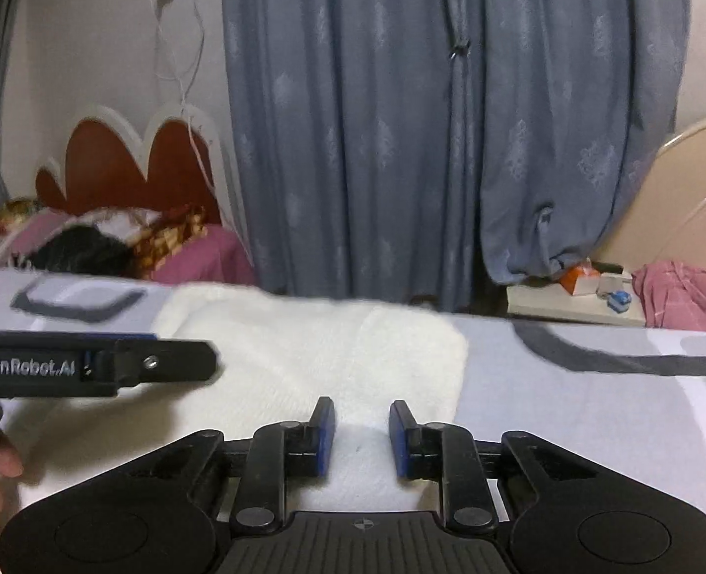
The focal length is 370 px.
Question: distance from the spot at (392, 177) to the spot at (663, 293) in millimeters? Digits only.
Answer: 895

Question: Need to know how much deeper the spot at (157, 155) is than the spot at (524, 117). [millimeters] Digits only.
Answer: 386

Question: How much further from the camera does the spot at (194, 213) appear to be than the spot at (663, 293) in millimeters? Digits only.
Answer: 398

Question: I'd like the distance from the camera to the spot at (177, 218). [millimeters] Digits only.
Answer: 1139

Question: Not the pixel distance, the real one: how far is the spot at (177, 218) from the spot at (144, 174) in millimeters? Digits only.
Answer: 332

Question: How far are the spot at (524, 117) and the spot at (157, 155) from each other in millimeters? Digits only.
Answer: 1230

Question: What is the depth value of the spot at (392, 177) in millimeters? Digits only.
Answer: 1019

